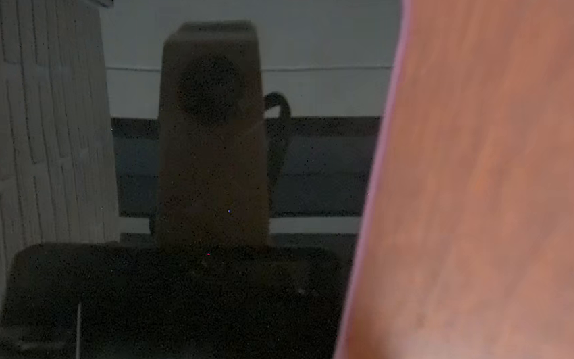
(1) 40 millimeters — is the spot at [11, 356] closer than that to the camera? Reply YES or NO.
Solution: NO.
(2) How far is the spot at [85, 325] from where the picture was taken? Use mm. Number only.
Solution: 92
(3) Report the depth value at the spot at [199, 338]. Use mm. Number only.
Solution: 96
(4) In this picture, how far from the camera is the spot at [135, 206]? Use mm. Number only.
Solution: 90
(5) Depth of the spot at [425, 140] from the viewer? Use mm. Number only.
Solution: 98
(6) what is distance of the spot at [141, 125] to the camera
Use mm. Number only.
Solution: 87
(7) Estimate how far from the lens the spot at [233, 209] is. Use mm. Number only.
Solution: 93
